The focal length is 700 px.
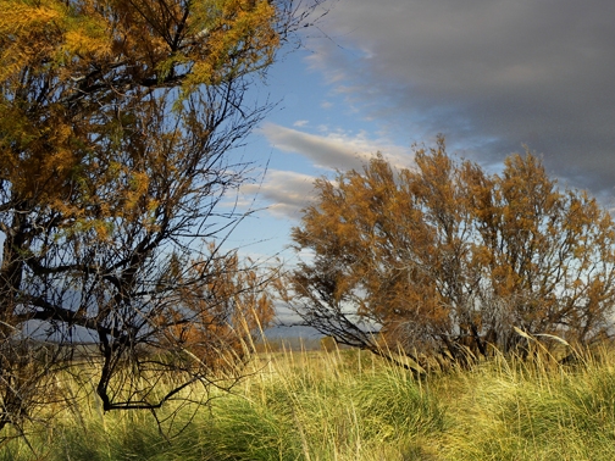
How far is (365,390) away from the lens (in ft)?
22.8

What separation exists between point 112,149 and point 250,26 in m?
0.96

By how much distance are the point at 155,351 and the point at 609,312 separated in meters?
9.57

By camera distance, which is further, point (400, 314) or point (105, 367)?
point (400, 314)

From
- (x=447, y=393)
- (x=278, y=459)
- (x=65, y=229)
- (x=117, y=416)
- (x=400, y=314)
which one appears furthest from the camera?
(x=400, y=314)

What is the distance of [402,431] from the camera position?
6584mm

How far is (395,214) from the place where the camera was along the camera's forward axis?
37.3 feet

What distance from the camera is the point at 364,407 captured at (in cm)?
653

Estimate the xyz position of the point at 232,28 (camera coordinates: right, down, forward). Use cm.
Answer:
(-38, -105, 363)

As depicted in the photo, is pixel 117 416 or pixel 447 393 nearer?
pixel 117 416

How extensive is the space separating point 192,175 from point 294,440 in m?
2.21

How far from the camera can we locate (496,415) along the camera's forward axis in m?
6.06

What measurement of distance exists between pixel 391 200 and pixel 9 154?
858cm

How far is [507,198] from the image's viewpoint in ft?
38.9

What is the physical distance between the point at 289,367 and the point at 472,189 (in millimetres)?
6307

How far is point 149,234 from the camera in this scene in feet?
11.7

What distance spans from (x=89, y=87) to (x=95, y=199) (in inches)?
23.7

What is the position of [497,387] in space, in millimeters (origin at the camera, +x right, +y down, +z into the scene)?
(1837, 1517, 6615)

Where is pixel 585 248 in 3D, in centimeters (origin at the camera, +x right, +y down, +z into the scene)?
(476, 31, 1160)

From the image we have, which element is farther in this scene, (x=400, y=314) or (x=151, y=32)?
(x=400, y=314)

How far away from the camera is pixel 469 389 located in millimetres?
7300

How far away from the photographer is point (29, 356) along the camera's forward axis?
3.49 m

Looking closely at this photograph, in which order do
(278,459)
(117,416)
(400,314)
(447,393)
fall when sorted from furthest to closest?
(400,314) → (447,393) → (117,416) → (278,459)
